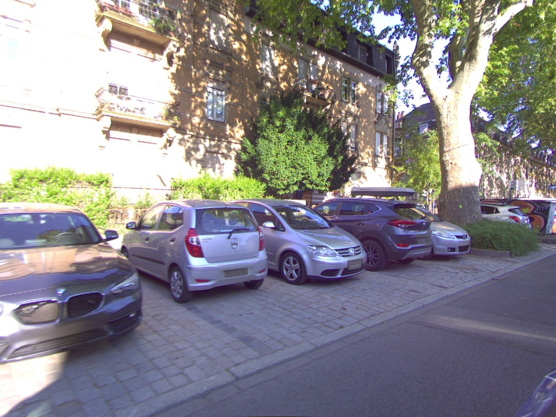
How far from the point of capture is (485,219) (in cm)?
1192

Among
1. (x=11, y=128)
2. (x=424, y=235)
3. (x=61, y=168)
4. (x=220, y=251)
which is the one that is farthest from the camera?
(x=11, y=128)

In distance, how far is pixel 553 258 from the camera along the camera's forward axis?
1039 centimetres

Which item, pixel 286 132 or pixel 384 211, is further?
pixel 286 132

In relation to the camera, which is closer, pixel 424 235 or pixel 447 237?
pixel 424 235

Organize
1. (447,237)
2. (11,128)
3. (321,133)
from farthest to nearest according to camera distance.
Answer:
(321,133) > (11,128) > (447,237)

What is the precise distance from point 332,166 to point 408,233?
11175 mm

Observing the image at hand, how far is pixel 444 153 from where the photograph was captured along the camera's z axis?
12.8 metres

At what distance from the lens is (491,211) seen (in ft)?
47.6

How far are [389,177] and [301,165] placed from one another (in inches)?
650

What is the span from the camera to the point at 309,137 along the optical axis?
61.9ft

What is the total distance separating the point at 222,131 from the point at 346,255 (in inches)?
566

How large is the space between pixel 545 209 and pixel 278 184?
12281mm

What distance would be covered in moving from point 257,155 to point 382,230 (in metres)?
10.5

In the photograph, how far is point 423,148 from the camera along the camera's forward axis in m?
29.1

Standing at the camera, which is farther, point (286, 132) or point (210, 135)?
point (210, 135)

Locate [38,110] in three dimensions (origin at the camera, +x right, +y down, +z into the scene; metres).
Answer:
(-9.42, -3.70, 13.54)

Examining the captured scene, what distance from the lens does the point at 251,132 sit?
2042 centimetres

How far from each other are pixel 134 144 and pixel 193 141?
10.3 ft

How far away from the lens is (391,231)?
7.64m

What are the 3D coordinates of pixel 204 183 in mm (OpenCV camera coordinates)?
(-3068, -1008, 14320)

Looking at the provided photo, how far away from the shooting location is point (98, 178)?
455 inches

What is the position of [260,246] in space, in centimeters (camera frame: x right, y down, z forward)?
(-29, 62, 588)
